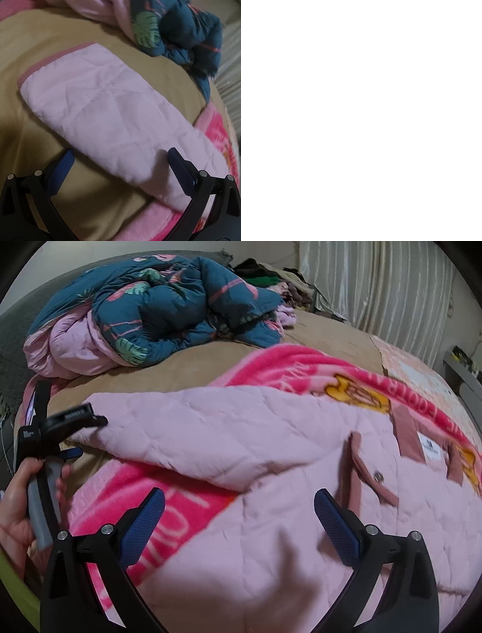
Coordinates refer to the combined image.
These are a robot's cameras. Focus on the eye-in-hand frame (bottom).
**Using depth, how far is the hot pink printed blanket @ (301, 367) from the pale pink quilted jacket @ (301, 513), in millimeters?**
They're about 343 millimeters apart.

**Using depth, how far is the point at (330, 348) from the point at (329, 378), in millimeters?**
They're about 340 millimeters apart.

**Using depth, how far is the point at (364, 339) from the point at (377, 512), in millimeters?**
They're about 1134 millimeters apart.

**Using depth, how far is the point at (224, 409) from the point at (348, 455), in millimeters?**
They're about 173 millimeters apart.

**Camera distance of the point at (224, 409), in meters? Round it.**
Estimated at 0.24 meters.

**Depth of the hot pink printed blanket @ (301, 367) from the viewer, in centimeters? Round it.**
It's about 39 centimeters away.

